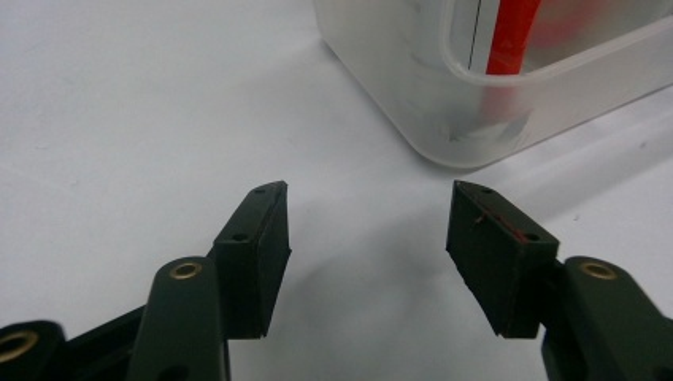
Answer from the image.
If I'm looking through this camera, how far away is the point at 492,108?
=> 10.2 centimeters.
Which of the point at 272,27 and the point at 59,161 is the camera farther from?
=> The point at 272,27.
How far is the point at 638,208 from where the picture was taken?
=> 12.8 centimeters.
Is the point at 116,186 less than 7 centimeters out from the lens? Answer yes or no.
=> No.
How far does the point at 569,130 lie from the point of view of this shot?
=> 15.2 centimeters.
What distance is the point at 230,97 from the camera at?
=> 17.4 centimeters.
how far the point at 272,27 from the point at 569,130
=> 17.2 centimeters.
